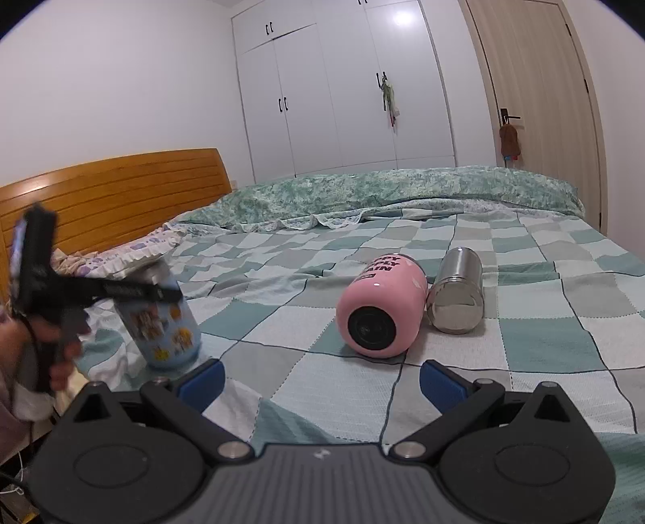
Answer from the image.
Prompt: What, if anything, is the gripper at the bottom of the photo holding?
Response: The gripper at the bottom of the photo is not holding anything.

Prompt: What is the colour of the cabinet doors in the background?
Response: White

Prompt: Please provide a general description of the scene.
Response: The photo shows a bedroom with a wooden-headboard bed covered in checked bedding, on which several drinkware items lie. A hand holds a black device at the left, and a black gripper is visible in the foreground. White cabinets and a door stand in the background.

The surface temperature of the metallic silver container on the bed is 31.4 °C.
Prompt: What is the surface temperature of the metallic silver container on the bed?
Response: 31.4 °C

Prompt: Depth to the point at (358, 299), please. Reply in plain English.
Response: Close to 26.9 centimetres.

